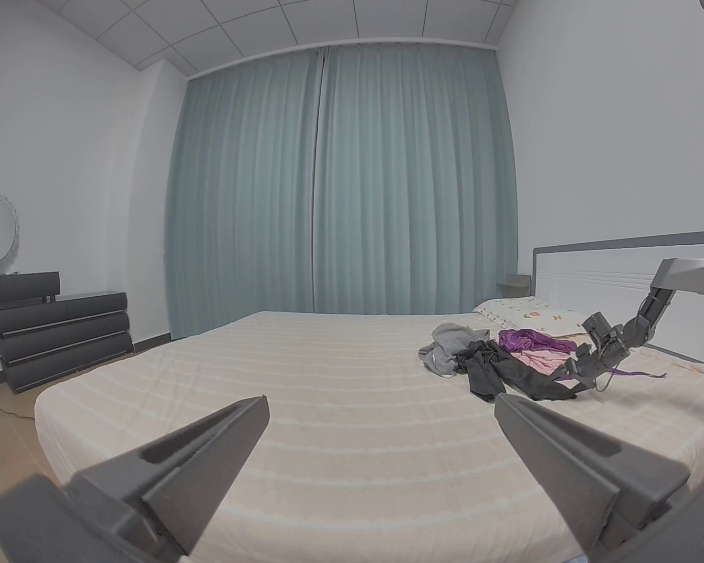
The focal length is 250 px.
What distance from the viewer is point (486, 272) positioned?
182.2 cm

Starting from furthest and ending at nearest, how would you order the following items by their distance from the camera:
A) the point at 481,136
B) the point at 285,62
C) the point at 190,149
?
the point at 190,149 → the point at 285,62 → the point at 481,136

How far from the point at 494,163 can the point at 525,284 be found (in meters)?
1.041

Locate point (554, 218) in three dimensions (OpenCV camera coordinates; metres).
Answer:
(1.280, -0.408, 1.236)

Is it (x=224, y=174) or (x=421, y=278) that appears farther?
(x=224, y=174)

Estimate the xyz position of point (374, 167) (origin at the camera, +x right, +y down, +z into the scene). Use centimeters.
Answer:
(16.7, -92.3, 188.1)

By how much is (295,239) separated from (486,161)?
171.6cm

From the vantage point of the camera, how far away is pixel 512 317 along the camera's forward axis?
1.063 m

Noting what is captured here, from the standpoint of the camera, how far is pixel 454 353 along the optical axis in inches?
27.76

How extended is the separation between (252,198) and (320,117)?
0.924 meters

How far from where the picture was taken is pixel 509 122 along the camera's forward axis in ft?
5.447

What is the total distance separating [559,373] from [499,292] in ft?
5.141

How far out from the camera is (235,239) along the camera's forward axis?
2103mm

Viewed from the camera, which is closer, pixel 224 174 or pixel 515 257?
pixel 515 257

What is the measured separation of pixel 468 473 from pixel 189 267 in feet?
8.677

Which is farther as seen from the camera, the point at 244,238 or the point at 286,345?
the point at 244,238

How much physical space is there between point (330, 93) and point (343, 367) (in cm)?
225.0

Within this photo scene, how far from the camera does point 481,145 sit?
1.735m

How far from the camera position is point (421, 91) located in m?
1.773

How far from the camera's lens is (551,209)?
1.253 meters

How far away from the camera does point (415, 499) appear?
0.273m

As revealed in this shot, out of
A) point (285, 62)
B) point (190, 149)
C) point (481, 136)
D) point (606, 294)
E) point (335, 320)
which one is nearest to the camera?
point (606, 294)

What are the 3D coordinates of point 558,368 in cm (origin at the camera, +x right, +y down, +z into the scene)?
(48.3, 21.1, 44.4)
